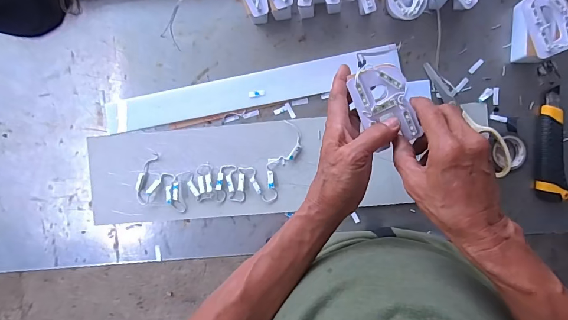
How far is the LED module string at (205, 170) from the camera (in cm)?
52.0
